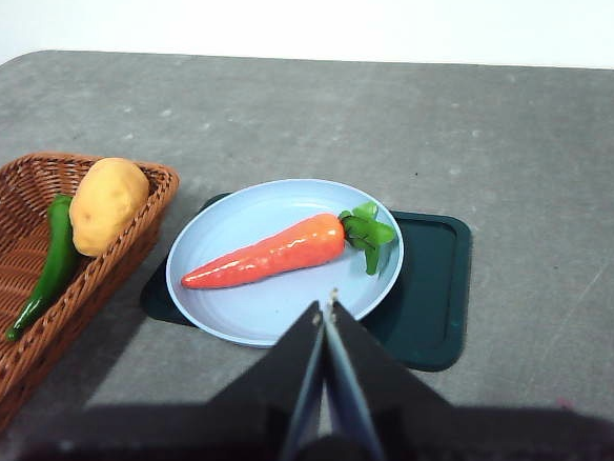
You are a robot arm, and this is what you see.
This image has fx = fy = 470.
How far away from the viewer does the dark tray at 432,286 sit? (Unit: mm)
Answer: 390 millimeters.
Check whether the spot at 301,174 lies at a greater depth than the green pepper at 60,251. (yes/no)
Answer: Yes.
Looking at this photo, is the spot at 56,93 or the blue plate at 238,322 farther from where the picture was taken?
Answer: The spot at 56,93.
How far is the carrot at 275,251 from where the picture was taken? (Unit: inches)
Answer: 15.7 inches.
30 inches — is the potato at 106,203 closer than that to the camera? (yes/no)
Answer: Yes.
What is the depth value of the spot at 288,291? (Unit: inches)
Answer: 15.7 inches.
